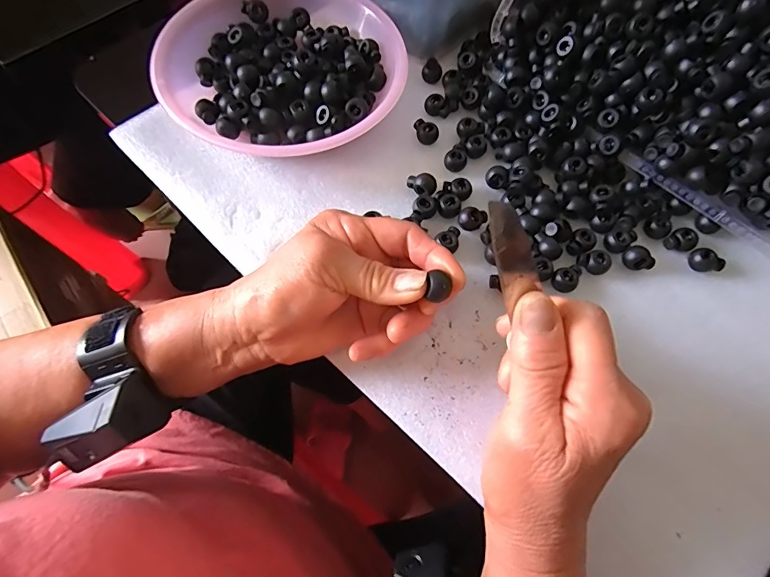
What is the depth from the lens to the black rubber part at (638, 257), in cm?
30.9
